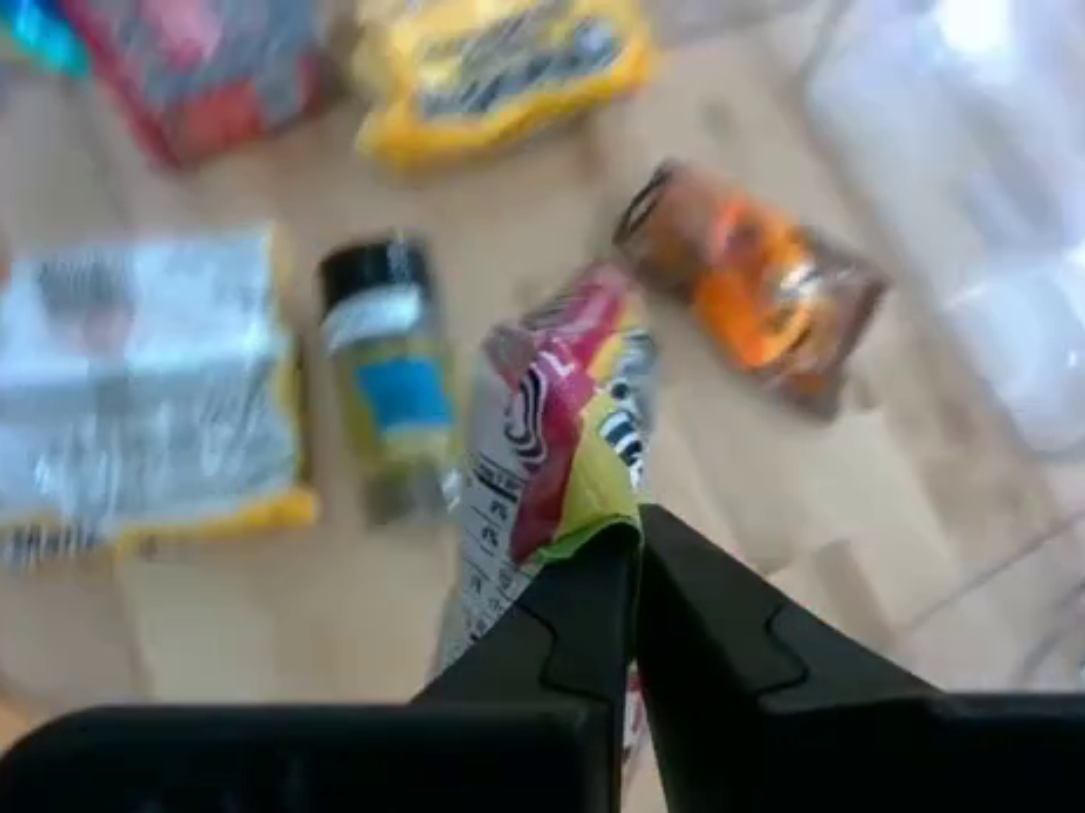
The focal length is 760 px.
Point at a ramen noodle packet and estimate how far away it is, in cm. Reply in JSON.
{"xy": [101, 390], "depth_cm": 25.0}
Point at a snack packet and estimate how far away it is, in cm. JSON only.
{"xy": [476, 69], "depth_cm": 30.3}
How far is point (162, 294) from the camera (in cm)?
25.8
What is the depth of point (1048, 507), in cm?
33.7
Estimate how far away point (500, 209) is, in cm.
33.1
